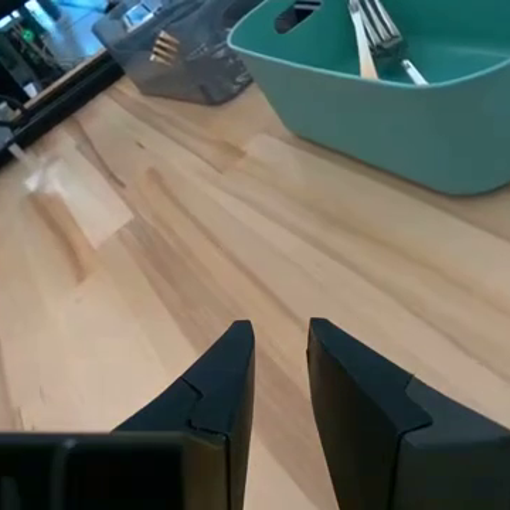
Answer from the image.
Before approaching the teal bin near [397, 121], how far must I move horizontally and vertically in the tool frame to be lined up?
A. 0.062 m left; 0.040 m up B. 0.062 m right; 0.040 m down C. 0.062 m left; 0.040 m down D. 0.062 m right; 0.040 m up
D
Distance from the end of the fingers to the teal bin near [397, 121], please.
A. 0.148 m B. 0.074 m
A
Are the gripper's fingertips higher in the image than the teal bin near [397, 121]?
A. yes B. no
B
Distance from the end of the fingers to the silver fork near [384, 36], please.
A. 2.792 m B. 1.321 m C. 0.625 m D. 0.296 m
D
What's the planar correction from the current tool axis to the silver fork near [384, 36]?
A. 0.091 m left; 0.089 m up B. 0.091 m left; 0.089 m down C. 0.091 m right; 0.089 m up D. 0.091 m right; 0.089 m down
C
